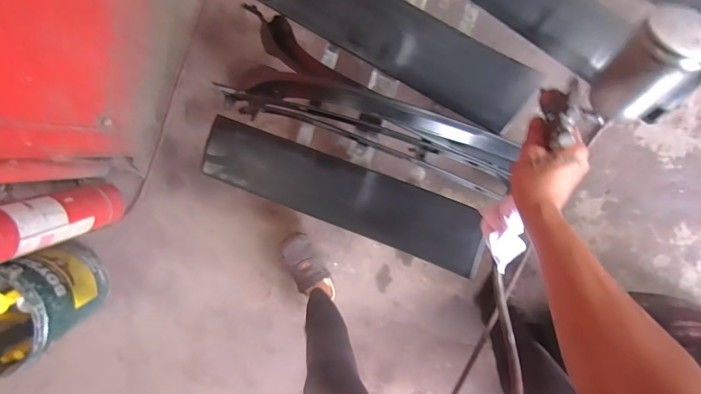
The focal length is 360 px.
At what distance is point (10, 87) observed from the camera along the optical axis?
72.2cm

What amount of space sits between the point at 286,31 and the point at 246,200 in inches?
21.20

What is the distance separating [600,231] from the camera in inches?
41.00

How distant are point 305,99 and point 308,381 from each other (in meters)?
0.593

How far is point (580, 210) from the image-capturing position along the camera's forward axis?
104.6cm

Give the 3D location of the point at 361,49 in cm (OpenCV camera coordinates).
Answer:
(2.1, -28.5, 70.4)

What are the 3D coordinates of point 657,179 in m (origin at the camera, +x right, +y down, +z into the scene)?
(0.867, -0.048, 1.028)

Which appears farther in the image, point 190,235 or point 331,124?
point 190,235

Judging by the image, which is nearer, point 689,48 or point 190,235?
point 689,48

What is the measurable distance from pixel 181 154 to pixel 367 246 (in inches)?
25.27

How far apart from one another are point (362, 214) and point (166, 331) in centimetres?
88.9

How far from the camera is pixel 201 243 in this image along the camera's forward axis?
3.850 feet

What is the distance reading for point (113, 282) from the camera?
1169 mm

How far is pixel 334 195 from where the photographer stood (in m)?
0.740

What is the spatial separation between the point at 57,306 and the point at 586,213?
1492 millimetres

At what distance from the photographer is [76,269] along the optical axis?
1082mm

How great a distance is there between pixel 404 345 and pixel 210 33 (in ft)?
3.647

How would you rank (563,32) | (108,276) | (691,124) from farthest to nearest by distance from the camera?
(108,276), (691,124), (563,32)

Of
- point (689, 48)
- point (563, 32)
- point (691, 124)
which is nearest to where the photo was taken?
point (689, 48)

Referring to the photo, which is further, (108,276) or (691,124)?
(108,276)

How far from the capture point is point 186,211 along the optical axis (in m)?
1.164

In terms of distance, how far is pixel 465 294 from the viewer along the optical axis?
3.579ft

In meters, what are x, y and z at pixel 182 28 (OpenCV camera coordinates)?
(-0.511, -0.514, 1.110)
